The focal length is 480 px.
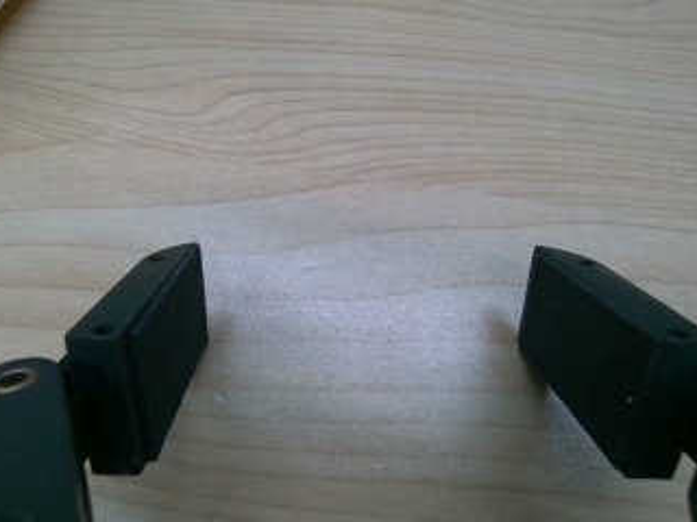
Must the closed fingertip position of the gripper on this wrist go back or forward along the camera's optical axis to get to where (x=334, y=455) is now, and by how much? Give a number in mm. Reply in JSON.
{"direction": "back", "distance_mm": 19}

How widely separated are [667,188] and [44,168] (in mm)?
167

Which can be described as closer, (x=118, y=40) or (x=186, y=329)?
(x=186, y=329)

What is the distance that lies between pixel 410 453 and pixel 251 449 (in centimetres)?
3.2

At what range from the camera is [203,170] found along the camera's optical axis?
124 millimetres

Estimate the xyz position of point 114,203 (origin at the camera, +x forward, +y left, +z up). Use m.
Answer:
(0.118, 0.060, 0.015)

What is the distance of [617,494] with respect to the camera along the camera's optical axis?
0.094 meters

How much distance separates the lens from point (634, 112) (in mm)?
143

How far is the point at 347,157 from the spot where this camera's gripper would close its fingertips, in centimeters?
3.8

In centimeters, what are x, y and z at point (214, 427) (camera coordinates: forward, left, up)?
(9.4, 2.7, -3.4)

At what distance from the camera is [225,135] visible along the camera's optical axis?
130mm

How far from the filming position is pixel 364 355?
0.103 meters

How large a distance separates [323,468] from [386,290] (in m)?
0.041

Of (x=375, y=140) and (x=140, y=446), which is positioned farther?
(x=375, y=140)

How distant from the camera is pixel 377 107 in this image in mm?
138

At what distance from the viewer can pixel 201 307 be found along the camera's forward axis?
0.097 m

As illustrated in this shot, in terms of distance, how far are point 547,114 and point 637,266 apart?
0.051m

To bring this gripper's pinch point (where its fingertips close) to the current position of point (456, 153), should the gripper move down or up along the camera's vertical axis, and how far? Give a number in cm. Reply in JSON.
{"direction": "up", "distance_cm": 3.6}

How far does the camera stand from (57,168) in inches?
4.80

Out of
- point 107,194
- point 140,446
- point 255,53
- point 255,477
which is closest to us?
point 140,446

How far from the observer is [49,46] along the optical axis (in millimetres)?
144

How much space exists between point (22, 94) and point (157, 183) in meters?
0.056

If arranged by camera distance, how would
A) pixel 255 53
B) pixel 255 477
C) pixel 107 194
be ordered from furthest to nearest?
pixel 255 53 > pixel 107 194 > pixel 255 477

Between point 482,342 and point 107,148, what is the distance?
0.109m

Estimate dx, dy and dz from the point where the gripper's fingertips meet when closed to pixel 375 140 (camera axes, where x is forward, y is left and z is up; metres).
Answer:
(0.019, -0.004, 0.040)

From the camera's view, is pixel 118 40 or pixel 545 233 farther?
pixel 118 40

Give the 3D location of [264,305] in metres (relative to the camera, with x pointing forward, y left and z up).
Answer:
(0.107, 0.019, -0.010)
